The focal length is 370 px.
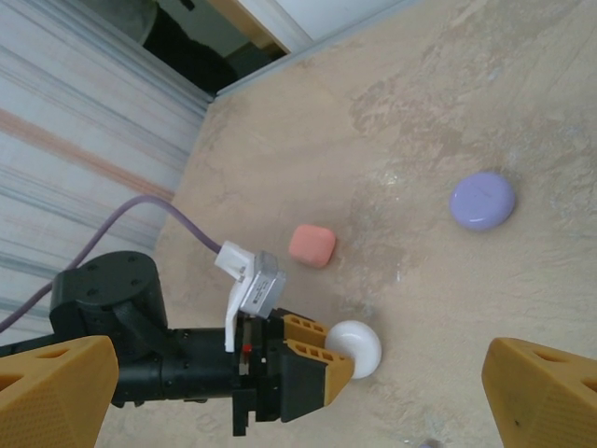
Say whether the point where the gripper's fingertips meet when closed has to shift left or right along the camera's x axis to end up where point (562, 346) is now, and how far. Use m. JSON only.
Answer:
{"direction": "right", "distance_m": 0.173}

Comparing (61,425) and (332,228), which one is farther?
(332,228)

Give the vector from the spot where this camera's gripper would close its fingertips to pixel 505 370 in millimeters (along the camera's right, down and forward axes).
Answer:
(48, 1, -8)

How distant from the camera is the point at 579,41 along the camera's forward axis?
12.11 inches

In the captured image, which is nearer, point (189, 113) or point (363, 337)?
point (363, 337)

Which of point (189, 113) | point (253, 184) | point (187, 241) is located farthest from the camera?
point (189, 113)

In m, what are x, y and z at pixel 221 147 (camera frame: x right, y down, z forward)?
(-0.146, -0.146, 0.719)

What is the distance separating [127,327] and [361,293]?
213mm

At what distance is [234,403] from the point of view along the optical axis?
261mm

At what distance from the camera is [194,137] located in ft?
2.94

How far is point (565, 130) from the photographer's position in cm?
28.8

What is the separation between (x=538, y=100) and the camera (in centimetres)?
31.2

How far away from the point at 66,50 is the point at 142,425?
2.266 ft

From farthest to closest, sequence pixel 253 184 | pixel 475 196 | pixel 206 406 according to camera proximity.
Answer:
pixel 253 184 > pixel 206 406 > pixel 475 196

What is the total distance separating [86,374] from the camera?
0.08m

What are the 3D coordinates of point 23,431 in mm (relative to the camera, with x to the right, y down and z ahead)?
(-49, 38, 66)

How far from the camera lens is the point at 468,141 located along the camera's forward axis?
0.34m

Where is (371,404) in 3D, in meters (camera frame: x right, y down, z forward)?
(0.064, 0.156, 0.311)

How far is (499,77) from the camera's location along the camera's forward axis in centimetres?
34.7

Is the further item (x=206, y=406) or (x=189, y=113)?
(x=189, y=113)

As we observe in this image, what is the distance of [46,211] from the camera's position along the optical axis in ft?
2.24

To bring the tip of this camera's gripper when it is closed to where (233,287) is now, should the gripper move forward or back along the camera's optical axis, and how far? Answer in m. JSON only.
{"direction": "forward", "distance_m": 0.193}

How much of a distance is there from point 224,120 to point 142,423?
55.8cm

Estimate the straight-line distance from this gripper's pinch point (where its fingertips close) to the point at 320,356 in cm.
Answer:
20.5

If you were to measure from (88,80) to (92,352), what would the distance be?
0.81m

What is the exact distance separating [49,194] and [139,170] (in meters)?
0.18

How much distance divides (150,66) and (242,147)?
33.4 cm
